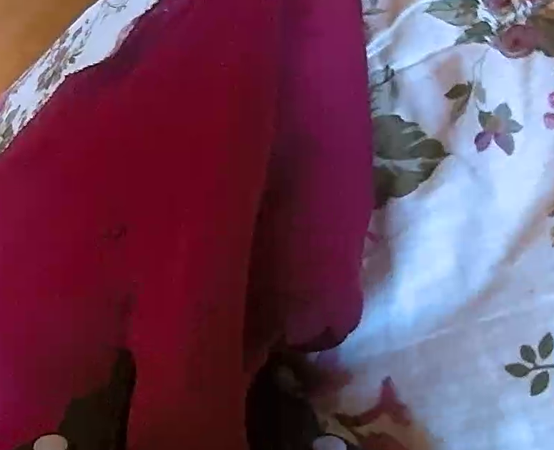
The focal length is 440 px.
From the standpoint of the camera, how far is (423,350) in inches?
3.94

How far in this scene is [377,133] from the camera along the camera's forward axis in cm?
13.8

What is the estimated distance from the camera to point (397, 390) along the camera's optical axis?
9.9 centimetres

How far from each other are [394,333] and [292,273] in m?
0.031

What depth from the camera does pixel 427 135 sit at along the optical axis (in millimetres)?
128

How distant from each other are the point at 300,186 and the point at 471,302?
0.187 feet

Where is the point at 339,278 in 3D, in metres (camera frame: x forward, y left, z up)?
(0.110, -0.016, -0.013)

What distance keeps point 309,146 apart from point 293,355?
0.061 meters

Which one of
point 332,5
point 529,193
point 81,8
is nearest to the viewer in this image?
point 529,193

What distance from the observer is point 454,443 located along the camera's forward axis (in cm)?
8.5

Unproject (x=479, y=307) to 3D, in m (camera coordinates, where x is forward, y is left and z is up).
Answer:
(0.098, -0.050, -0.018)

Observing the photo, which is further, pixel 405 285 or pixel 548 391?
pixel 405 285

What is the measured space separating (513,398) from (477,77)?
0.314 feet

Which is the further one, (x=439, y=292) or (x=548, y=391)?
(x=439, y=292)

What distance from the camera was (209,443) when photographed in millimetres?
81

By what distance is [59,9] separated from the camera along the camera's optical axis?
48.5 centimetres

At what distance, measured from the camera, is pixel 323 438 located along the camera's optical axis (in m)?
0.079

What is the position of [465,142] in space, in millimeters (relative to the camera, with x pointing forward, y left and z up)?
(120, -56, 25)

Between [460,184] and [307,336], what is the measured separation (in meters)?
0.059

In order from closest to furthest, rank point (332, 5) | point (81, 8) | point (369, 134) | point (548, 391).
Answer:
point (548, 391), point (369, 134), point (332, 5), point (81, 8)

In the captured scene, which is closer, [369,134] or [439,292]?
[439,292]

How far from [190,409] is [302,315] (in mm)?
37

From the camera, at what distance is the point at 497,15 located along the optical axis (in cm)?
13.4
